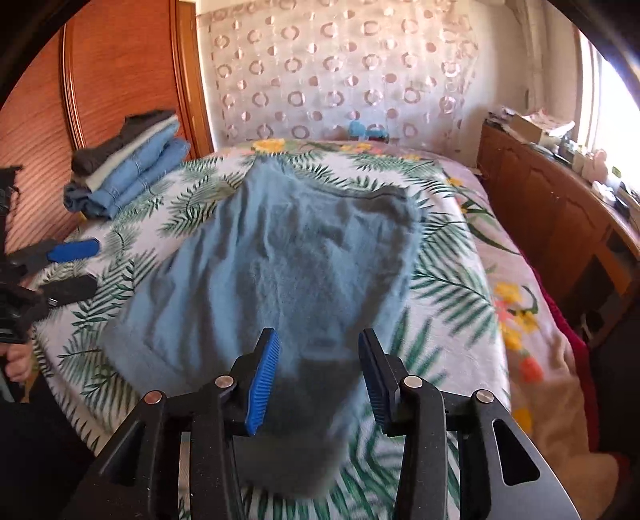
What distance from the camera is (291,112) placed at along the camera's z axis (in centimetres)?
174.2

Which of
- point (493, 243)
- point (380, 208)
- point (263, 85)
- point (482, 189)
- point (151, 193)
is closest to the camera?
point (380, 208)

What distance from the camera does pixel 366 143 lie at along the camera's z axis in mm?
1327

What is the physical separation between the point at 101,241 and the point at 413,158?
4.327 feet

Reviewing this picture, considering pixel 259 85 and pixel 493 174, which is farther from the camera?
pixel 259 85

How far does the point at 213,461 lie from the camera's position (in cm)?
4.6

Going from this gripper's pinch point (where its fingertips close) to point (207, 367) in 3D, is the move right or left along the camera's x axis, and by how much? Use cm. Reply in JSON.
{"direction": "left", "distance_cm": 6.5}

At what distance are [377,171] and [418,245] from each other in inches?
7.92

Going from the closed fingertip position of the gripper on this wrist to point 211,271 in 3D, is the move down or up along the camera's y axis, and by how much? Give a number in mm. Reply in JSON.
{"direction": "up", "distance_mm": 40}

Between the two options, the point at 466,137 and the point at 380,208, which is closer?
the point at 380,208

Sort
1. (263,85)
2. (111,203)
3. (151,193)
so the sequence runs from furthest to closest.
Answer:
(263,85)
(151,193)
(111,203)

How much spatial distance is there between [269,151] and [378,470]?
4.418ft

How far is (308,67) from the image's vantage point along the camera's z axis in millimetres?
1452

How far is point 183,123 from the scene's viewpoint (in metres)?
1.050

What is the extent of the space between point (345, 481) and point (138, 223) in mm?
395

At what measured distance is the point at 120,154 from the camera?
1.032 ft

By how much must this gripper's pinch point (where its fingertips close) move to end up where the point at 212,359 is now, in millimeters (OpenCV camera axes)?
(-63, 14, 11)

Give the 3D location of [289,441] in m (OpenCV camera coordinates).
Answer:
(-0.012, 0.083, 0.108)

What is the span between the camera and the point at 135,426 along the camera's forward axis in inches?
2.02

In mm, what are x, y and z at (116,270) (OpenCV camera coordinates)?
(-233, -7, 233)

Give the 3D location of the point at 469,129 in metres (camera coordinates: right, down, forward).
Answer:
(1.220, -1.156, 1.461)

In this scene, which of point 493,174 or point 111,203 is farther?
point 493,174

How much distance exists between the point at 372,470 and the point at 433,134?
210.5 cm

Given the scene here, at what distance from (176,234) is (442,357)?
300 millimetres

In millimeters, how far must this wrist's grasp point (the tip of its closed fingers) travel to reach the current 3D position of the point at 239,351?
50

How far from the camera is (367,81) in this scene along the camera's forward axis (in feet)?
4.800

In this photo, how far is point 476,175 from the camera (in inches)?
61.15
